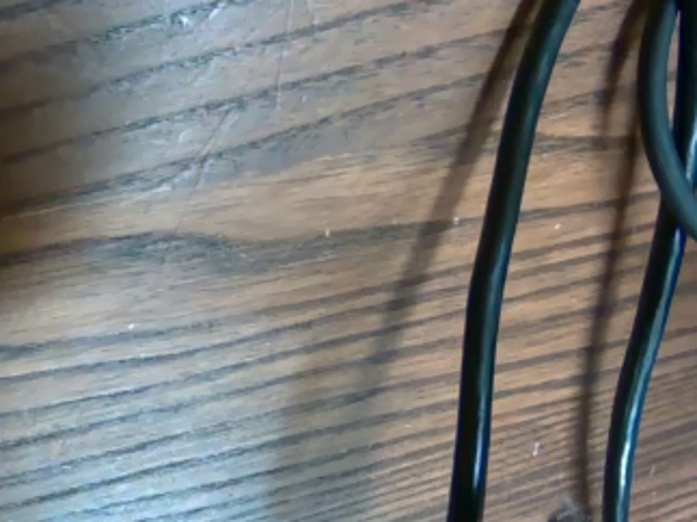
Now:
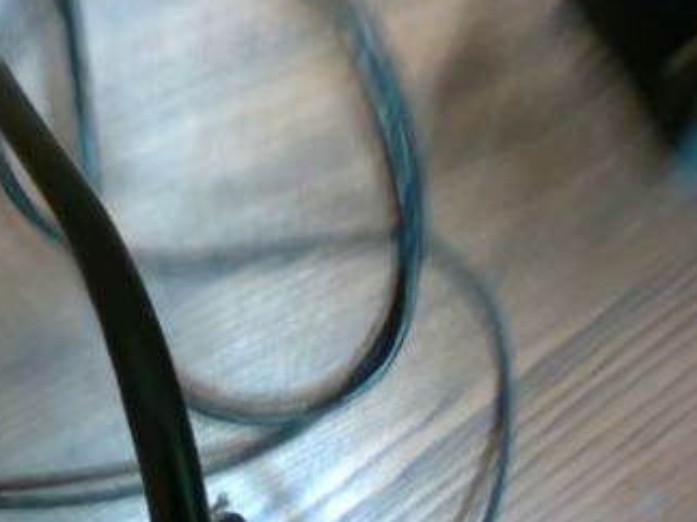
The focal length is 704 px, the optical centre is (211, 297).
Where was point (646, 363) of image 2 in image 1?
out of view
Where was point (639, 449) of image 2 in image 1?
out of view
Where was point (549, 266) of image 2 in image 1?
out of view
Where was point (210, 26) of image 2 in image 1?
out of view
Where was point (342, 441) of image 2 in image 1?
out of view
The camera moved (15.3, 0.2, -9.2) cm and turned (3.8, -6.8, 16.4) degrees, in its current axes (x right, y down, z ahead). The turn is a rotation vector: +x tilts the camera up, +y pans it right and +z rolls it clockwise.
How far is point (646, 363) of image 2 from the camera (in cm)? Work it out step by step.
Same point in image 1: out of view, so can't triangulate
Depth ≈ 28.8 cm
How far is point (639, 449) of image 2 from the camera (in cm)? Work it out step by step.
Same point in image 1: out of view, so can't triangulate
Depth ≈ 29.6 cm
